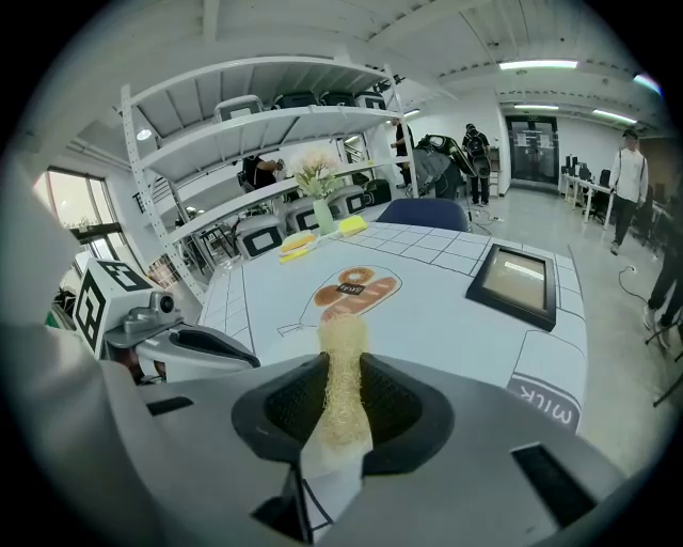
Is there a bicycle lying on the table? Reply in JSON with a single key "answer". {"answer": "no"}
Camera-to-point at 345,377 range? 9.6 cm
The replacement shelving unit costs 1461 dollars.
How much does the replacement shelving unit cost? It costs 1461 dollars.
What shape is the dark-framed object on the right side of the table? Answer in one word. Rectangular
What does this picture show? A fisheye view of a gripper holding a pale, fibrous object over a white table with printed drawings, in a room with metal shelving and several people in the background.
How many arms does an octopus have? Eight arms
